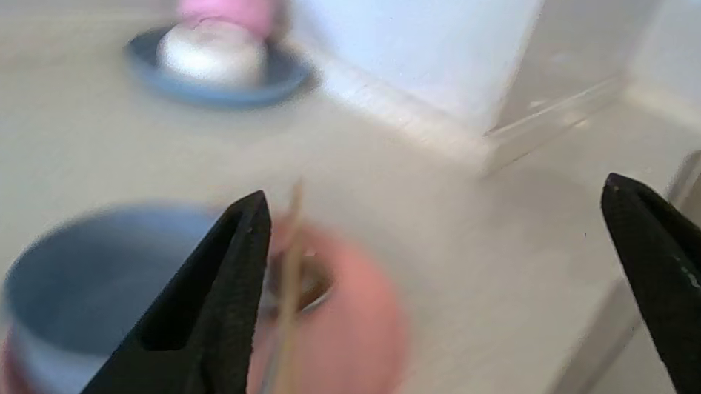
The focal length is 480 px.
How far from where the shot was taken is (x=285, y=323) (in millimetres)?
280

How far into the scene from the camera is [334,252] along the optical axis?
32.0cm

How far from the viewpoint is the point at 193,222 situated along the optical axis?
0.29m

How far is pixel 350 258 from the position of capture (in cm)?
31.6

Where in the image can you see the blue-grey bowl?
(85, 288)

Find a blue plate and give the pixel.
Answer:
[270,89]

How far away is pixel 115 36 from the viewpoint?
60.7 centimetres

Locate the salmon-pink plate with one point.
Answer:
(359, 363)

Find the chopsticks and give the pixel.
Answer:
(286,334)

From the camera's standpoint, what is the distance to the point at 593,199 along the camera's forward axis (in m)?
0.48

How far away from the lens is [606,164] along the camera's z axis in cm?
56.4

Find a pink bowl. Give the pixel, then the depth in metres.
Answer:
[226, 0], 0.575 metres

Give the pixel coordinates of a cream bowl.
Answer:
[211,56]
